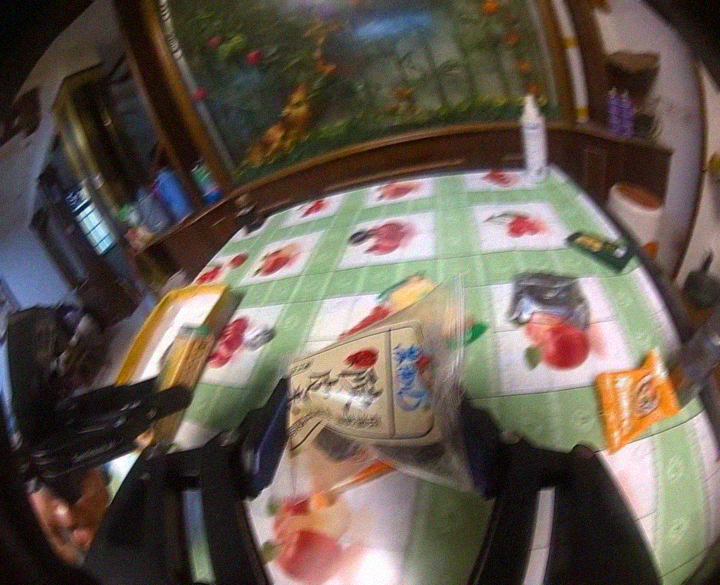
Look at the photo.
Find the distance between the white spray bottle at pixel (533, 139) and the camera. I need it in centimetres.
The white spray bottle at pixel (533, 139) is at a depth of 37.0 cm.
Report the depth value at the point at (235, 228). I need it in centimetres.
In camera coordinates, the point at (235, 228) has a depth of 145.6 cm.
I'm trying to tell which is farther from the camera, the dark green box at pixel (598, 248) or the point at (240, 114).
Of the dark green box at pixel (598, 248) and the point at (240, 114), the more remote from the camera is the point at (240, 114).
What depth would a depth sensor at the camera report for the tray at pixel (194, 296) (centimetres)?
In this image, the depth of the tray at pixel (194, 296) is roughly 44.4 cm.
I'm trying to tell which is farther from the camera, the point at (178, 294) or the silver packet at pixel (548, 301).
Comparing how far the point at (178, 294) and the silver packet at pixel (548, 301) are from the camera, the farther is the point at (178, 294).
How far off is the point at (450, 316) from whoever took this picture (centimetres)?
The point at (450, 316) lies at roughly 9.9 cm from the camera.
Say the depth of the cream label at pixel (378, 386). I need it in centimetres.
From the viewpoint of this photo, the cream label at pixel (378, 386) is 8.3 cm away.
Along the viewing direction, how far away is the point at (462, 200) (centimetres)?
The scene depth at the point at (462, 200) is 43.8 cm.
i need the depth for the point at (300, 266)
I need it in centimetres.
The distance between the lens and the point at (300, 266) is 43.6 cm.
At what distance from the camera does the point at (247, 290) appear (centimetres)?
The point at (247, 290) has a depth from the camera of 44.3 cm.
